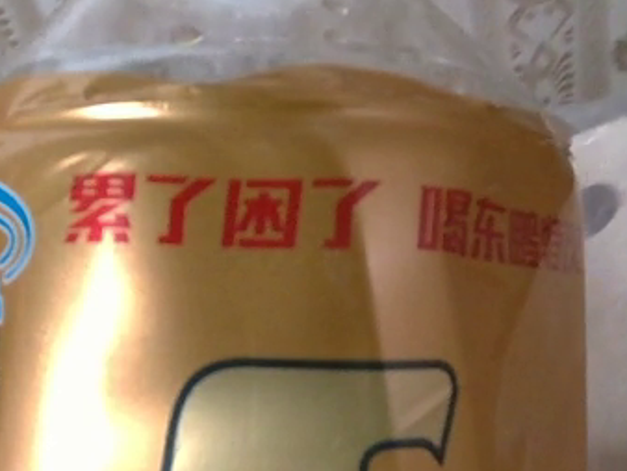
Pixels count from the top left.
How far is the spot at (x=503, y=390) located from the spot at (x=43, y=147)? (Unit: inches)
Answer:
1.8 inches.
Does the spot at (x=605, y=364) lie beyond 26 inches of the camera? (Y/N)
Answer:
N.
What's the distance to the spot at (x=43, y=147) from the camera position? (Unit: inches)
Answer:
2.3 inches.
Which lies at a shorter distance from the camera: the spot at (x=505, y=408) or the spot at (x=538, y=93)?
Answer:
The spot at (x=505, y=408).
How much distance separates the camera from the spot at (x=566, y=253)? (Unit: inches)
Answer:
2.9 inches.
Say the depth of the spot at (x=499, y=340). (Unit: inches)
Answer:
2.6 inches.
